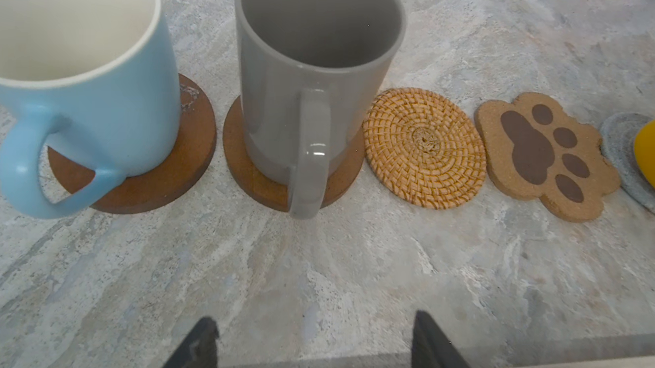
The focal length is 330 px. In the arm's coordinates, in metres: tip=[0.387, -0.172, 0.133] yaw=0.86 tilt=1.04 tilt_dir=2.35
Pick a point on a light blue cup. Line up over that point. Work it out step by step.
Light blue cup: pixel (62, 44)
Spot straight below the gripper: (277, 355)
Gap right in the image ≈ -0.132 m
Gap up in the image ≈ 0.137 m
Image right, in the arm's axes = (cos(yaw), sin(yaw)) = (cos(0.86), sin(0.86)) = (0.652, 0.758)
Image up, in the arm's axes = (-sin(yaw), cos(yaw)) = (-0.758, 0.652)
Move = gap right * image right + gap up * image up = -0.132 * (0.652, 0.758) + 0.137 * (-0.758, 0.652) = (-0.190, -0.011) m
New position = tip + move = (0.387, -0.172) + (-0.190, -0.011) = (0.197, -0.183) m
Length of the move = sqrt((-0.190)^2 + (-0.011)^2) = 0.190 m
Lined up before the move (within 0.02 m)? 0.190 >= 0.02, so no
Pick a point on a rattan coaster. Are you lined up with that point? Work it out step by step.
Rattan coaster: pixel (424, 146)
Spot straight below the gripper: (277, 355)
Gap right in the image ≈ 0.114 m
Gap up in the image ≈ 0.137 m
Image right, in the arm's axes = (cos(yaw), sin(yaw)) = (cos(0.86), sin(0.86)) = (0.652, 0.758)
Image up, in the arm's axes = (-sin(yaw), cos(yaw)) = (-0.758, 0.652)
Move = gap right * image right + gap up * image up = 0.114 * (0.652, 0.758) + 0.137 * (-0.758, 0.652) = (-0.030, 0.176) m
New position = tip + move = (0.387, -0.172) + (-0.030, 0.176) = (0.357, 0.004) m
Length of the move = sqrt((-0.030)^2 + 0.176^2) = 0.179 m
Lined up (within 0.02 m)? 0.179 >= 0.02, so no
